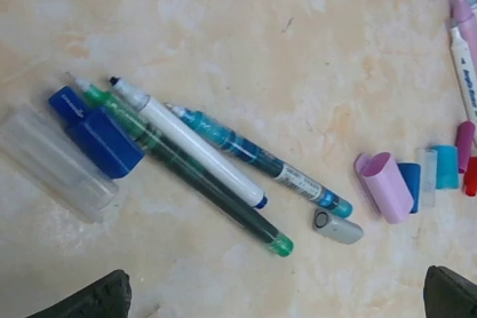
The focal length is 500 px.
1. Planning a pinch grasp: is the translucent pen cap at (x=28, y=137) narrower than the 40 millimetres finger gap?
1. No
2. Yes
2
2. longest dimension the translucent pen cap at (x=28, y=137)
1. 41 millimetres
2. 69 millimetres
1
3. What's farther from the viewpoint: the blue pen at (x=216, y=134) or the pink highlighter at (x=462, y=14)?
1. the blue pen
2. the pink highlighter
2
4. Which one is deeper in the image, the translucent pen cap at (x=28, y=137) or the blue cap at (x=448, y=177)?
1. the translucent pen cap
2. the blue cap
2
